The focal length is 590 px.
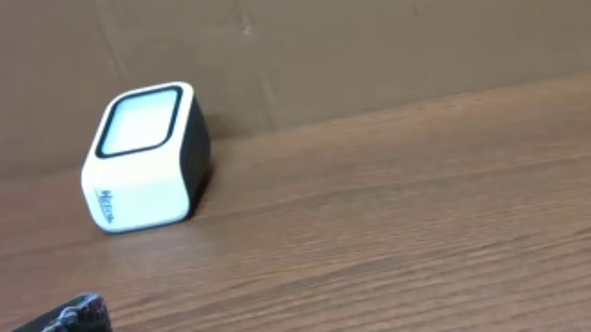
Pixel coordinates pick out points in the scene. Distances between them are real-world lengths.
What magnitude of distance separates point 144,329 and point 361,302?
0.500 feet

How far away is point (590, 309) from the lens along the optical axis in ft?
1.045

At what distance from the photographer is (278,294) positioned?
417 mm

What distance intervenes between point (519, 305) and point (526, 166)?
15.7 cm

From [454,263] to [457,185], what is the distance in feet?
0.310

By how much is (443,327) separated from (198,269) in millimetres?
204

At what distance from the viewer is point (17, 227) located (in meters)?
0.631

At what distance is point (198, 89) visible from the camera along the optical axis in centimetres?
66.5

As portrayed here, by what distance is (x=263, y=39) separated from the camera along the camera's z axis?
624mm

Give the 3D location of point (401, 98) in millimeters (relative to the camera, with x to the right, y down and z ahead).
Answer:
(116, -73, 628)

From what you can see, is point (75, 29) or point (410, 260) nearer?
point (410, 260)

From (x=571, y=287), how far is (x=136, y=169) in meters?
0.361

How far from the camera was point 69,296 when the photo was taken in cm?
49.4

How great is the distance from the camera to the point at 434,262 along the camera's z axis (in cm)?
39.6

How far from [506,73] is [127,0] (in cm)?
40.3

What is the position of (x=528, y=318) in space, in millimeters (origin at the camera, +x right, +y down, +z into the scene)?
(134, 88, 329)

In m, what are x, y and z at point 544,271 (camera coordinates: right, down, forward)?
(0.156, 0.067, 0.356)

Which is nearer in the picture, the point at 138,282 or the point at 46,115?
the point at 138,282

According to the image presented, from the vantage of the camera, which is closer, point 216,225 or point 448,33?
point 216,225

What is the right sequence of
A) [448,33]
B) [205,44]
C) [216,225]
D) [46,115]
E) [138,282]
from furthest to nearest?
[46,115] > [205,44] > [448,33] > [216,225] > [138,282]

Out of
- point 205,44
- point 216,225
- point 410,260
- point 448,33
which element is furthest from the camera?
point 205,44

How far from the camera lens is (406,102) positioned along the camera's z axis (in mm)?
630

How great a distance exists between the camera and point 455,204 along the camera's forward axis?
0.446m
